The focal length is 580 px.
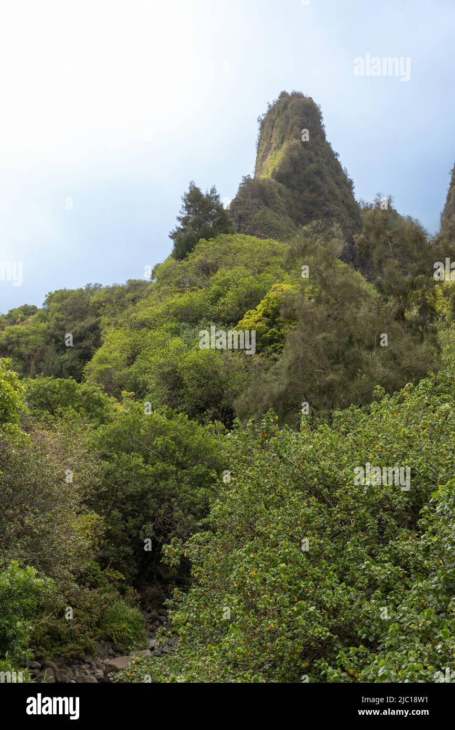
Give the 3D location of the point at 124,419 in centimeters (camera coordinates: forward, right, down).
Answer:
(1961, -348, 183)

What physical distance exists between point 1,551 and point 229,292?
29.5m

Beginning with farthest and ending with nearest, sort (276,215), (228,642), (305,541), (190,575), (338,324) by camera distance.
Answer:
(276,215), (338,324), (190,575), (305,541), (228,642)

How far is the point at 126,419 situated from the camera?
64.2ft

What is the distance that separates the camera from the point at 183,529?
662 inches

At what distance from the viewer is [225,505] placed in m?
11.1

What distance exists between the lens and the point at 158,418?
1975 centimetres

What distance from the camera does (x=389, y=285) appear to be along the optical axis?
22938 millimetres

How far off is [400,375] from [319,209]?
175 ft

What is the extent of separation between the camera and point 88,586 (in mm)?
15164

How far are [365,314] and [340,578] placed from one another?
14013 mm

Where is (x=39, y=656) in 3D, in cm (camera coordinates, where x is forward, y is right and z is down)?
(1243, -402, 622)

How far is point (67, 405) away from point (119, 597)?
32.1ft

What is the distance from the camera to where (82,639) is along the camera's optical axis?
1310 centimetres

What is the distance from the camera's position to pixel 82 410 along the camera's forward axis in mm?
22391

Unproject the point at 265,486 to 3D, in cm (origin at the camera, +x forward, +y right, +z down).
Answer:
(1060, 70, 221)

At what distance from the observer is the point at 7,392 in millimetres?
13695

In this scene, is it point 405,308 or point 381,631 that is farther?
point 405,308

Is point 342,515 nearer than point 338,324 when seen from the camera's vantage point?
Yes

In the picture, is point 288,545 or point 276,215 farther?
point 276,215

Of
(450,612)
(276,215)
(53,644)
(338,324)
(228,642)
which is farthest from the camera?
(276,215)

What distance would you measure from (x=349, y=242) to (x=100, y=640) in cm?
5495
